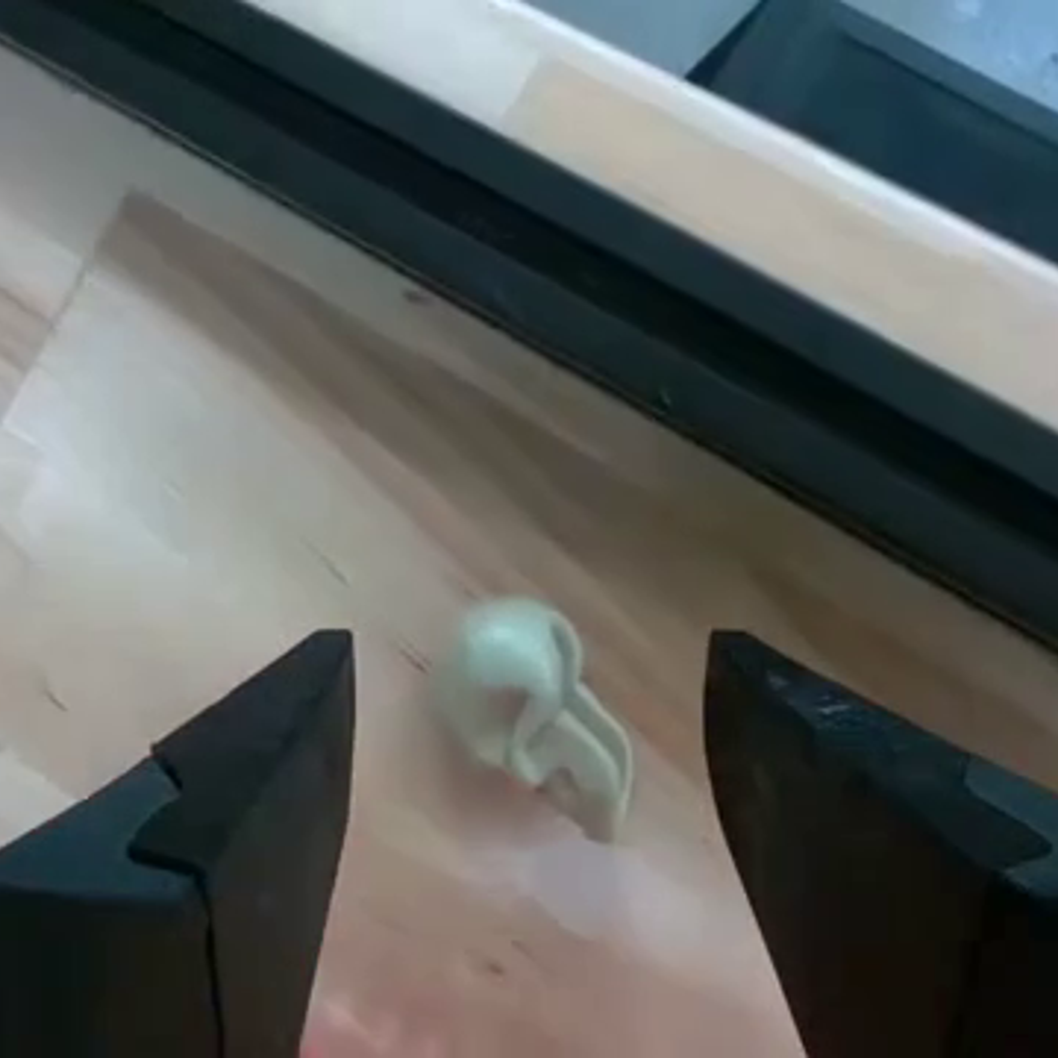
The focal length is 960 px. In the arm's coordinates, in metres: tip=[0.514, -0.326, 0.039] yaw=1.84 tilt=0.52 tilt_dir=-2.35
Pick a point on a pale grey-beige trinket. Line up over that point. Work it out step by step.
Pale grey-beige trinket: pixel (524, 706)
Spot straight below the gripper: (577, 679)
Offset right in the picture ≈ -0.006 m
Offset up in the picture ≈ -0.003 m
Picture right, in the arm's axes = (cos(yaw), sin(yaw)) = (cos(1.84), sin(1.84)) = (-0.266, 0.964)
Picture up, in the arm's axes = (-sin(yaw), cos(yaw)) = (-0.964, -0.266)
Move = offset right × picture right + offset up × picture up = -0.006 × (-0.266, 0.964) + (-0.003) × (-0.964, -0.266) = (0.004, -0.005) m
New position = tip + move = (0.514, -0.326) + (0.004, -0.005) = (0.518, -0.331) m
Distance to move = √(0.004² + (-0.005)²) = 0.006 m
Lined up before the move (within 0.02 m)? 0.006 < 0.02, so yes
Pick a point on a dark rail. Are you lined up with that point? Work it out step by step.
Dark rail: pixel (759, 295)
Spot straight below the gripper: (577, 679)
Offset right in the picture ≈ 0.024 m
Offset up in the picture ≈ 0.045 m
Picture right, in the arm's axes = (cos(yaw), sin(yaw)) = (cos(1.84), sin(1.84)) = (-0.266, 0.964)
Picture up, in the arm's axes = (-sin(yaw), cos(yaw)) = (-0.964, -0.266)
Move = offset right × picture right + offset up × picture up = 0.024 × (-0.266, 0.964) + 0.045 × (-0.964, -0.266) = (-0.050, 0.011) m
New position = tip + move = (0.514, -0.326) + (-0.050, 0.011) = (0.464, -0.315) m
Distance to move = √((-0.050)² + 0.011²) = 0.051 m
Lined up (within 0.02 m)? 0.051 ≥ 0.02, so no
